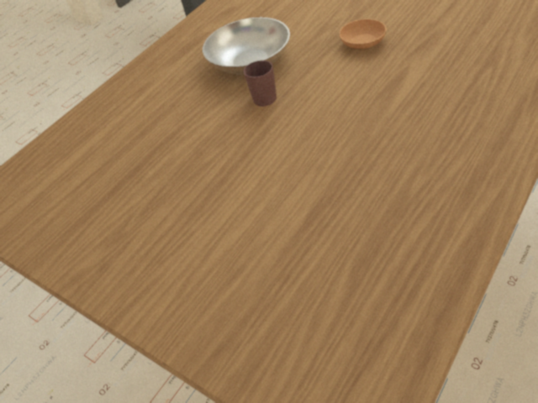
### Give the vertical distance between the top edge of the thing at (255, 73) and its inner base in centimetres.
About 6.9 cm.

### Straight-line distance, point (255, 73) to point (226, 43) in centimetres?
About 19.9 cm.

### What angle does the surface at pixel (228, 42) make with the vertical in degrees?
About 47°.

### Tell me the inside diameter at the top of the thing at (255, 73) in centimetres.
About 5.4 cm.

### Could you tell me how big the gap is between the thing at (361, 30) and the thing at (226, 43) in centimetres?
About 10.8 cm.

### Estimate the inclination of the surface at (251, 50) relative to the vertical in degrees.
About 88°.

